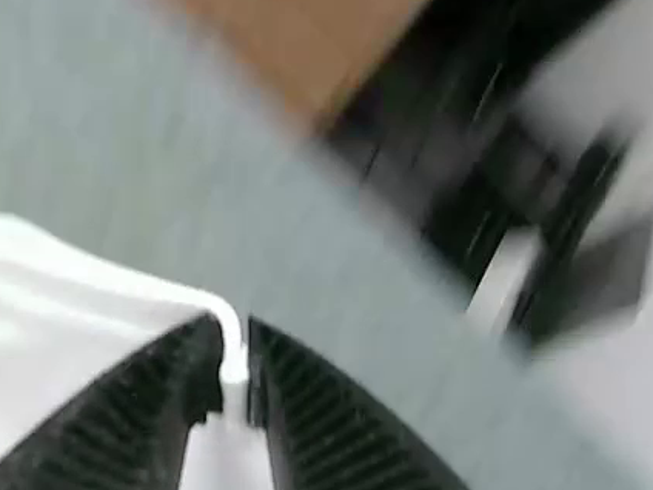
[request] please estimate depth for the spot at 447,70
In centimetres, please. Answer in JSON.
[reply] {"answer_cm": 153.2}
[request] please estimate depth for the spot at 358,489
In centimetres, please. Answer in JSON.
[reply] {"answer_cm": 8.9}
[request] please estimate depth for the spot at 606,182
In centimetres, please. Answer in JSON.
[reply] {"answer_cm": 131.3}
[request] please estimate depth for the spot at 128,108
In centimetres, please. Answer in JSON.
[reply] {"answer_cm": 45.9}
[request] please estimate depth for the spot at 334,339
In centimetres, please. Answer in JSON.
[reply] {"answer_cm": 45.5}
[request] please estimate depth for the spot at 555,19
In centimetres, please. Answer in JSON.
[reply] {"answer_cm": 137.2}
